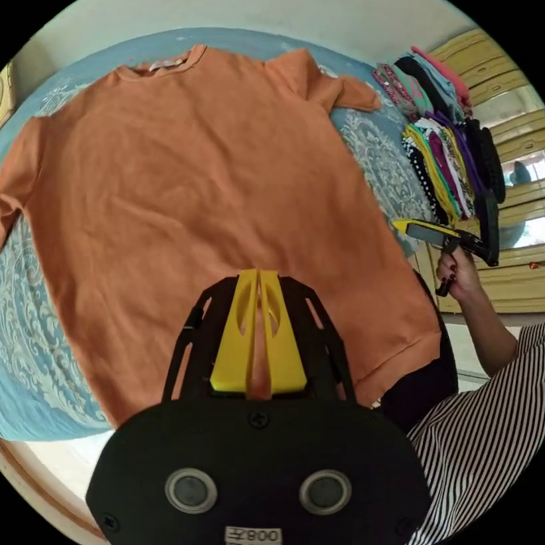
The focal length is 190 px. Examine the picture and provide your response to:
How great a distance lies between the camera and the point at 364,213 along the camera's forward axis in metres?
0.482

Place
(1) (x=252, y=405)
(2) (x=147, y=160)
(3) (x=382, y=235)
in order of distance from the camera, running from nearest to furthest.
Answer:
(1) (x=252, y=405), (2) (x=147, y=160), (3) (x=382, y=235)

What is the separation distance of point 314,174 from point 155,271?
439 mm

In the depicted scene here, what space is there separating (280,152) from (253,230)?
0.742ft

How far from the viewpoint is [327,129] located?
1.546ft

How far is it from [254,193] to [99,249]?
34.9cm

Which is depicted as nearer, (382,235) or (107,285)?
(107,285)

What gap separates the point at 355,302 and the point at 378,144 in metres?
0.686

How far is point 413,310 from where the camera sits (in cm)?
47.3

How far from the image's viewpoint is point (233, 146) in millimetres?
380

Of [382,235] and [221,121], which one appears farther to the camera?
[382,235]

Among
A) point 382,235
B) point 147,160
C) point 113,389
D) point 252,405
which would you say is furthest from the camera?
point 382,235

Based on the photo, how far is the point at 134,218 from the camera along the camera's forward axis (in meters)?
0.299

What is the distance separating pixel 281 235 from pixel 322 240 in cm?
10.4

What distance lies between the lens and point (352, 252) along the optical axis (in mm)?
456

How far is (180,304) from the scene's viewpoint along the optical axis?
0.320 meters

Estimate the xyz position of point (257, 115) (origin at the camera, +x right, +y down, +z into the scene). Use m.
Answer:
(-0.033, -0.427, 0.403)

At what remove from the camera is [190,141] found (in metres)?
0.344

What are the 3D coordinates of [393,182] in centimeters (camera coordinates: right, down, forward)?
(48.6, -35.9, 61.3)

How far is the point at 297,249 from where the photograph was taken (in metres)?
0.410

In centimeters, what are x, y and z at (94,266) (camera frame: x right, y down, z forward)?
(-34.8, -1.5, 26.2)

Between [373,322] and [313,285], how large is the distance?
20.8cm
